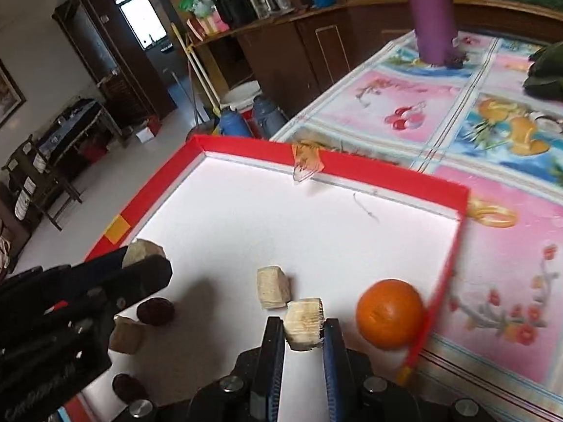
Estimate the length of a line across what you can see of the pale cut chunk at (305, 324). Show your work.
Real size ≈ 1.5 cm
Opposite edges: (284, 327), (324, 322)
Size in the image = √((324 - 284)² + (327 - 322)²) = 40 px
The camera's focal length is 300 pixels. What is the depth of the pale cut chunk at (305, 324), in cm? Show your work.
Distance = focal length · real size / size in the image = 300 · 1.5 / 40 = 11.2 cm
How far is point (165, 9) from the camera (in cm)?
134.3
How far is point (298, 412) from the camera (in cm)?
13.2
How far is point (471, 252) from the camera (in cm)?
16.0
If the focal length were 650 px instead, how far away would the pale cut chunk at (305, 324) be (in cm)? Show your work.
Distance = focal length · real size / size in the image = 650 · 1.5 / 40 = 24.4 cm
